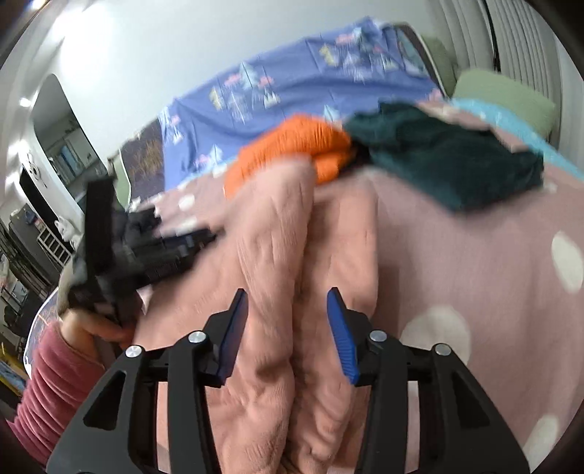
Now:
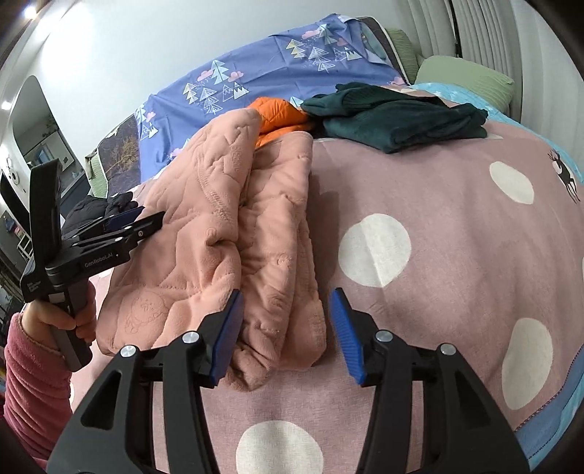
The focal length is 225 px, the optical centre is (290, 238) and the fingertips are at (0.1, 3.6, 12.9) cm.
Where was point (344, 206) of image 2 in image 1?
[406, 288]
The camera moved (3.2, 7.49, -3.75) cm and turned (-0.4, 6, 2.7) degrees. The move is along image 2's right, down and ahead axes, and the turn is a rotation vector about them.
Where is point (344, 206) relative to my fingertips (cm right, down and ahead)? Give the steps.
In image 1: (406, 288)
Lens distortion: too large to triangulate
Depth ≈ 22.8 cm
Right of the camera ≈ 5.7 cm
Down from the camera ≈ -3.4 cm
From the fingertips = (right, down, depth) - fingertips = (5.7, -3.4, 22.8) - (0.1, 3.6, 12.9) = (5.6, -7.0, 9.9) cm
Between the fingers? no
